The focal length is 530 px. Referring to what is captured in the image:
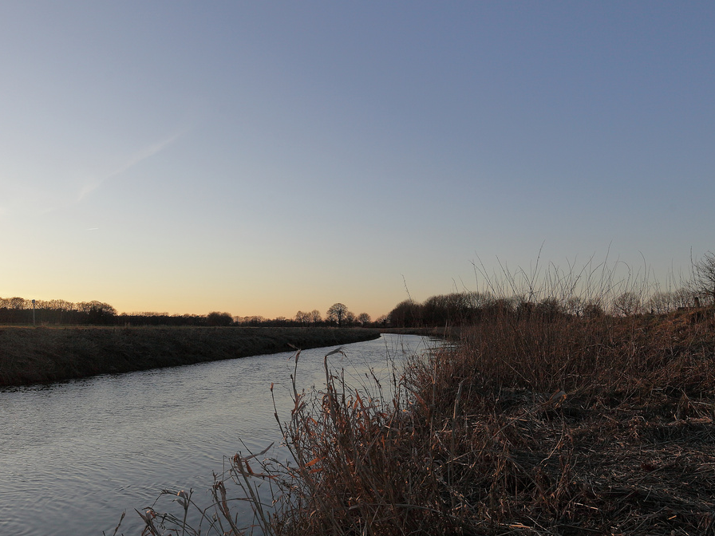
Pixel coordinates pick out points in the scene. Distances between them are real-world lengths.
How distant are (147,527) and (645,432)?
4.52m

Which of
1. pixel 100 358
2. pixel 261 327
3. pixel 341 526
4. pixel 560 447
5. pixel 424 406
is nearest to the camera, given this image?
pixel 341 526

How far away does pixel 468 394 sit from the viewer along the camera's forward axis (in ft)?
22.8

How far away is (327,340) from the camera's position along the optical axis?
50980mm

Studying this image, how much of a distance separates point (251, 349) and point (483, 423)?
33.6m

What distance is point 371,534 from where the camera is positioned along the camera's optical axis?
8.75 ft

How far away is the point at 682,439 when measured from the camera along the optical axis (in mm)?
4765

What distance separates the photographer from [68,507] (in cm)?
566

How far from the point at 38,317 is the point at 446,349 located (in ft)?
162

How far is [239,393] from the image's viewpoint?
587 inches

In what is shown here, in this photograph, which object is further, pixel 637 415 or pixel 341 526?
pixel 637 415

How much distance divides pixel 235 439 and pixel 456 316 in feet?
18.0

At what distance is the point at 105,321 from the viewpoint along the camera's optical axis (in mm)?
51613

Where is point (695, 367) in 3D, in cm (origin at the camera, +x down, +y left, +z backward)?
(121, -393, -633)

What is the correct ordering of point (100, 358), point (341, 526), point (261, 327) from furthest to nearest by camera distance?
point (261, 327) > point (100, 358) > point (341, 526)

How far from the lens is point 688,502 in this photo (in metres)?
3.26

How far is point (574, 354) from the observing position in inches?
317

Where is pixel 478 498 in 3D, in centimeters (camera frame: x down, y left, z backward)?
(165, -84, -366)

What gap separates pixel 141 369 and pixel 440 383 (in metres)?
20.8

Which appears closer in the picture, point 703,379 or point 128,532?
point 128,532

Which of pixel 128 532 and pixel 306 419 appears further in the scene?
pixel 128 532

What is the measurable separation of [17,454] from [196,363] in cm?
2010

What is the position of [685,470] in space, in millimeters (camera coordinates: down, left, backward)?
(1516, -2393, -3901)
